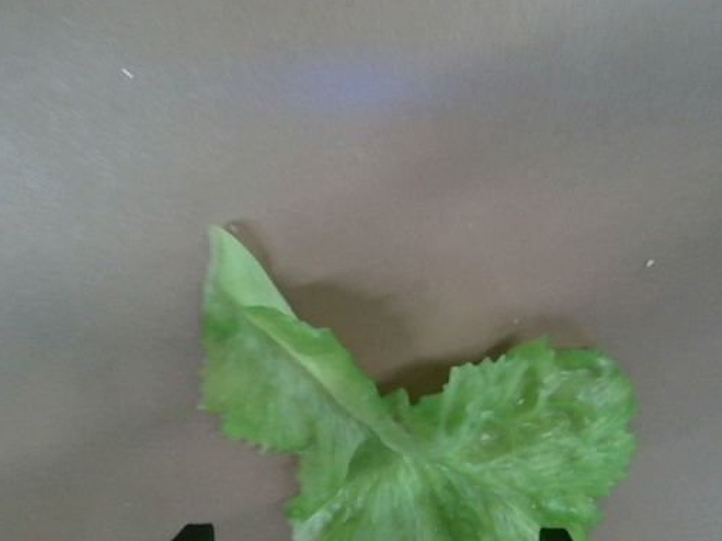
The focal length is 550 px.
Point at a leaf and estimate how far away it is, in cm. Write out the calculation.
Location: (415, 464)
Opposite edges: (202, 391), (595, 520)
Span in pixels = sqrt((595 - 202)**2 + (520 - 391)**2) = 414 px
Physical span ~ 14.9 cm
Depth = focal length * physical span / span in pixels = 550 * 14.9 / 414 = 19.8 cm
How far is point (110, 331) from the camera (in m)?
0.17
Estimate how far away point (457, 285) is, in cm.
17.6
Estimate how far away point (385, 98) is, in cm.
15.4
